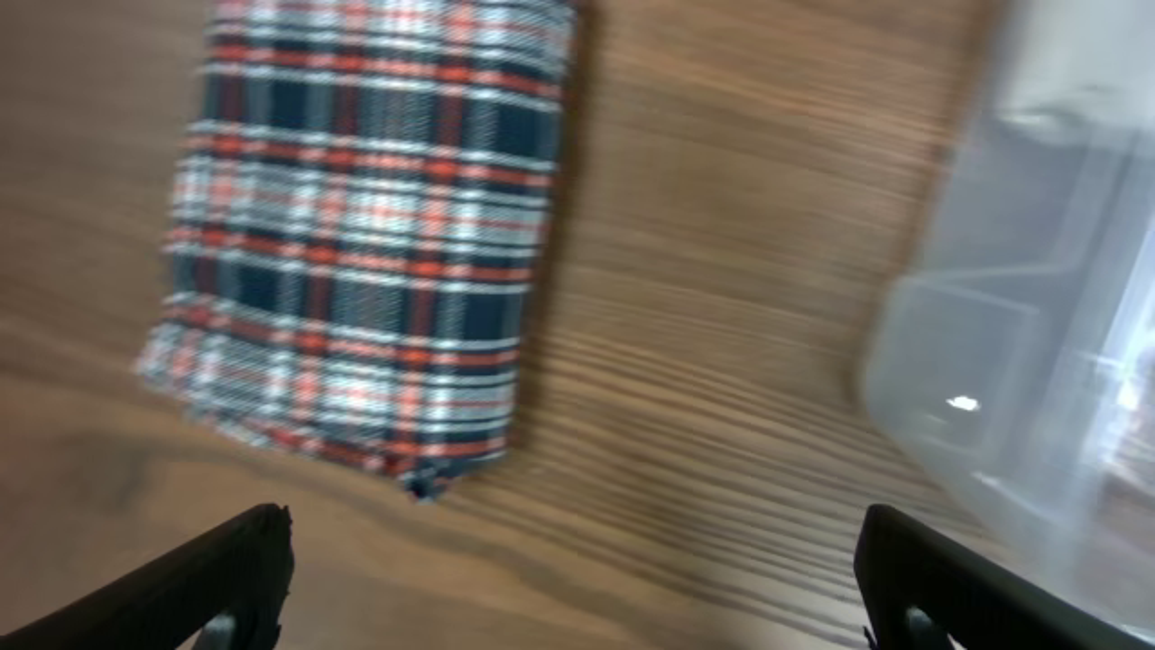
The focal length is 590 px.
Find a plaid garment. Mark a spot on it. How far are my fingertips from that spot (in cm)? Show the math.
Where the fingertips would meet: pixel (573, 534), depth ≈ 9.5 cm
Plaid garment: pixel (370, 237), depth ≈ 22.4 cm
Forward = object depth − fingertip depth = 22.4 − 9.5 = 12.9 cm
Right of the fingertips ≈ -7.9 cm
Down from the fingertips ≈ -6.8 cm
Distance = √(forward² + right² + down²) = √(12.9² + (-7.9)² + (-6.8)²) = 16.6 cm
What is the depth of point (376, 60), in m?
0.216
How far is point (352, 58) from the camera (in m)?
0.218
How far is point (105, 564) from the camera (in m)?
0.299
